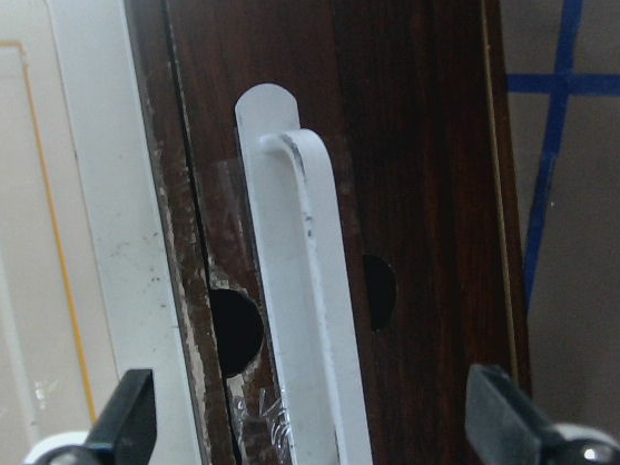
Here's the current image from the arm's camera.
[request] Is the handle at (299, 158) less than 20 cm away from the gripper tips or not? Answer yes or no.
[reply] yes
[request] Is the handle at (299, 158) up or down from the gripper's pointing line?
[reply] up
